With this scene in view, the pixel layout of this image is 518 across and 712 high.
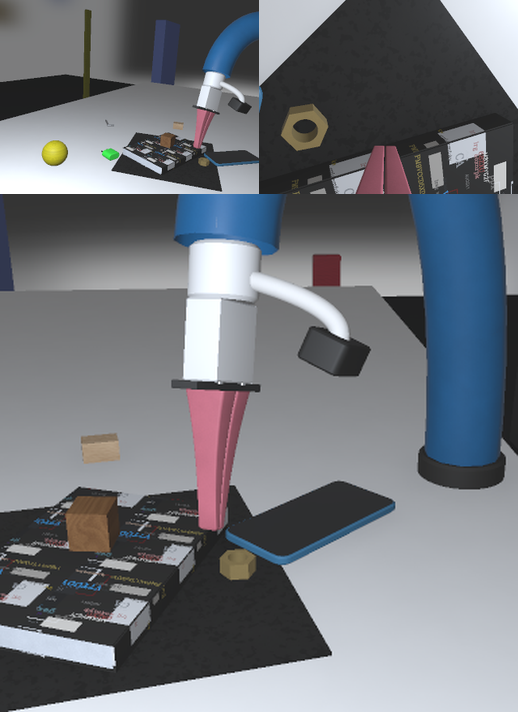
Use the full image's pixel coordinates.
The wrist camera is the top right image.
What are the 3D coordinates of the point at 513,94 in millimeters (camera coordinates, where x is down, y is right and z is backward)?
(-2, 105, -235)

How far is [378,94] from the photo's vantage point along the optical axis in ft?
0.646

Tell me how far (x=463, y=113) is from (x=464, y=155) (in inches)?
1.33

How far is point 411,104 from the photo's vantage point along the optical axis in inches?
8.15

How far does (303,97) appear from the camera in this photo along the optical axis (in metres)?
0.182

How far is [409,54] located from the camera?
0.194 meters

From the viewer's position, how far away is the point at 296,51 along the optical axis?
0.172 m

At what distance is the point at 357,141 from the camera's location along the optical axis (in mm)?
204

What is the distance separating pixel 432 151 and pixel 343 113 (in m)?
0.069

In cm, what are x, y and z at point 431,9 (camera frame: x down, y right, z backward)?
(-6.0, 2.9, -18.9)

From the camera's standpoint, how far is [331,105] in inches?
7.45

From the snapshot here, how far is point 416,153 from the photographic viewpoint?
7.72 inches
